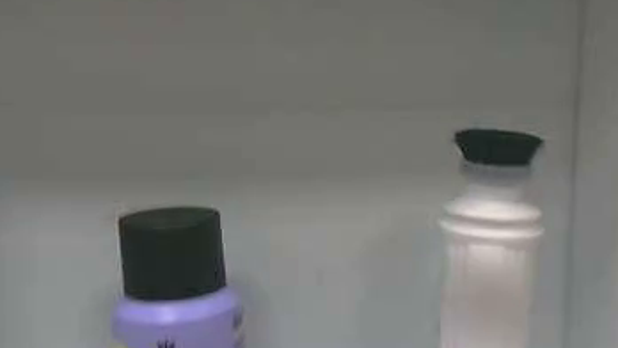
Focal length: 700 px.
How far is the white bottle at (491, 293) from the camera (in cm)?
24.9
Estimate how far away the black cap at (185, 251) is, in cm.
22.6
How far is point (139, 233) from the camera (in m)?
0.231
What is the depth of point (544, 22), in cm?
31.1
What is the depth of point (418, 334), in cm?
33.0
